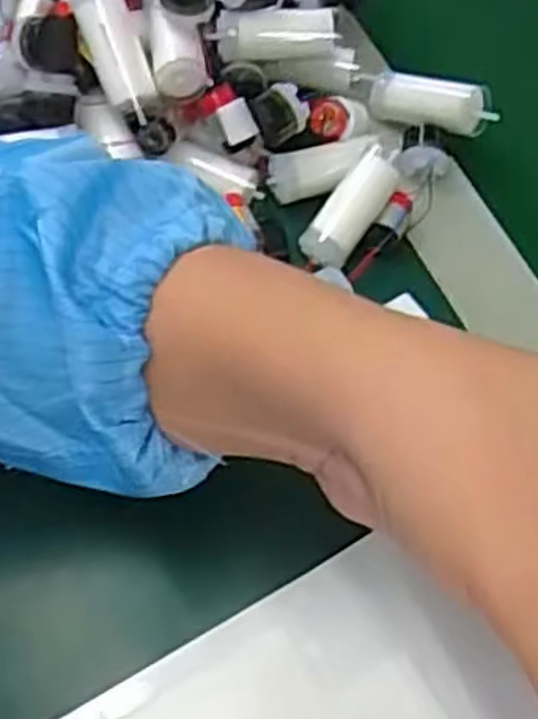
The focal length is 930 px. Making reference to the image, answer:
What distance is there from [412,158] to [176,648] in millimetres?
230

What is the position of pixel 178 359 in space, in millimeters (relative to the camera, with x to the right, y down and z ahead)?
(-24, 0, 248)

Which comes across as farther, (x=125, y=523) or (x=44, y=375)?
(x=125, y=523)

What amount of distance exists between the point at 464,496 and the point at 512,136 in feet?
1.826

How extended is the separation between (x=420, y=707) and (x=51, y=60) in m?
0.278

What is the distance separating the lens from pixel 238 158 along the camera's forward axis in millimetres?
398

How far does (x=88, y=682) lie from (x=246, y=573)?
64 mm

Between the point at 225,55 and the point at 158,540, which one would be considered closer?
the point at 158,540

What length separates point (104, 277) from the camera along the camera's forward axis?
24.5 centimetres

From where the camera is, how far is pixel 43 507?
337 mm

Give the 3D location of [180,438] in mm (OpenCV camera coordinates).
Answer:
(-26, 23, 270)

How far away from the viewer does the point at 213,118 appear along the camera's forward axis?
1.254 ft

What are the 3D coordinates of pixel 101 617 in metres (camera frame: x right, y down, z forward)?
(-0.058, 0.089, 0.321)

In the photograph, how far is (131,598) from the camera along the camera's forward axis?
324mm

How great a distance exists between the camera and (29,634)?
31.7 centimetres

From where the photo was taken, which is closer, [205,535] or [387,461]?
[387,461]

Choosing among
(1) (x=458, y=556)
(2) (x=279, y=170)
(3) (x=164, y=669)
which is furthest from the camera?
(2) (x=279, y=170)

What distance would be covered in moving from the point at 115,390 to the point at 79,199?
0.051m

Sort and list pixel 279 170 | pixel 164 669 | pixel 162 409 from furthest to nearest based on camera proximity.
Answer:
1. pixel 279 170
2. pixel 164 669
3. pixel 162 409

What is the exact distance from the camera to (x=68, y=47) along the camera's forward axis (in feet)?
1.238

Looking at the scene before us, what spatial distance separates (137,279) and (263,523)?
0.126 m

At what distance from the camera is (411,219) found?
0.401 m

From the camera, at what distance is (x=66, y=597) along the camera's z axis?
1.062 feet
